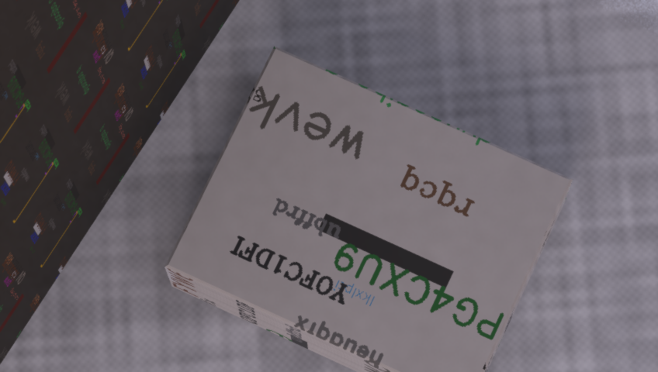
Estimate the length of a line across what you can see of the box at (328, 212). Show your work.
Actual size ≈ 9.3 cm
Opposite edges: (217, 162), (519, 300)
Apparent size = √((519 - 217)² + (300 - 162)²) = 332 px
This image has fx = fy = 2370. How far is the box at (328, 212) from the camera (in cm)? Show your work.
Distance from the camera = focal length · actual size / apparent size = 2370 · 9.3 / 332 = 66.4 cm
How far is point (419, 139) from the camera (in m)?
0.663
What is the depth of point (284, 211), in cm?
65.9
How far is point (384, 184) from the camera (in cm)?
66.0
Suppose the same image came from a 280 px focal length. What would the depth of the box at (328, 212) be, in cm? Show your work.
Distance from the camera = focal length · actual size / apparent size = 280 · 9.3 / 332 = 7.8 cm
